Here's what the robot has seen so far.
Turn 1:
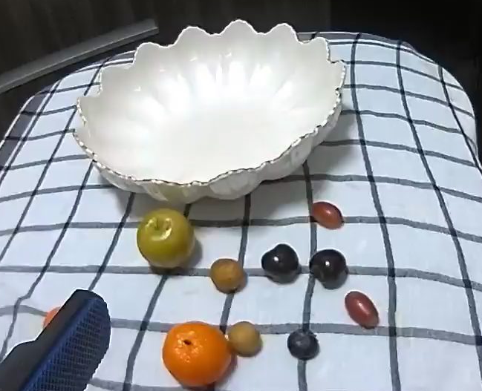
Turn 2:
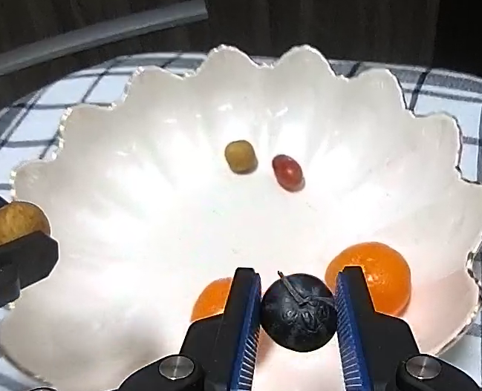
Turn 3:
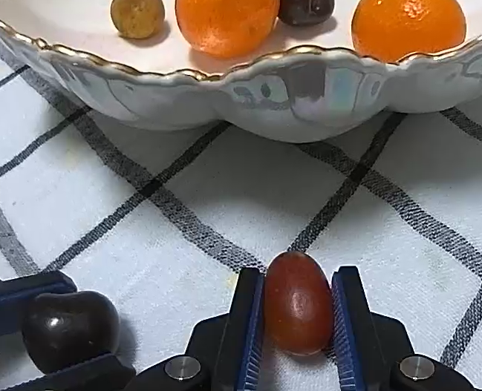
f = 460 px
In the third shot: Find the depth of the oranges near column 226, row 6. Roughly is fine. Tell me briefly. Roughly 165 millimetres.
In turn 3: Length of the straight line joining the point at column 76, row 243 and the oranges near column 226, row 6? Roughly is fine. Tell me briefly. Best guess: 104 millimetres.
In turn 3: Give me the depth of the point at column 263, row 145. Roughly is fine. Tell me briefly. Estimated at 173 millimetres.
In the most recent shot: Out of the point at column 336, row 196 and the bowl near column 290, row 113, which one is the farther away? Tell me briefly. The point at column 336, row 196 lies farther out.
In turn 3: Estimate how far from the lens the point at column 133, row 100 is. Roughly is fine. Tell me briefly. I'd estimate 126 millimetres.
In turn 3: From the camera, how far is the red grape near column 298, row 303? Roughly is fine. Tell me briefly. Depth: 114 millimetres.
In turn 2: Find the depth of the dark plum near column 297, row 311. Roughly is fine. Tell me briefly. Close to 111 millimetres.
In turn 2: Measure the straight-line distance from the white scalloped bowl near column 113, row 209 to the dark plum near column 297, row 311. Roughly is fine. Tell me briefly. Roughly 230 millimetres.
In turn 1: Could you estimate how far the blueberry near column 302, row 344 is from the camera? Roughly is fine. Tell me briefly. About 299 millimetres from the camera.
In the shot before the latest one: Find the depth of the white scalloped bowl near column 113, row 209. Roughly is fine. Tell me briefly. Looks like 315 millimetres.
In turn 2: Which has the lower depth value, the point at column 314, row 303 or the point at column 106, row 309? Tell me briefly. The point at column 314, row 303, by the look of it.
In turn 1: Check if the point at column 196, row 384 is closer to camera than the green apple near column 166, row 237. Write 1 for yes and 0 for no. 1
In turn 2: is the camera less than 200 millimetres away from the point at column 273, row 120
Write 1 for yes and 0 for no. 0
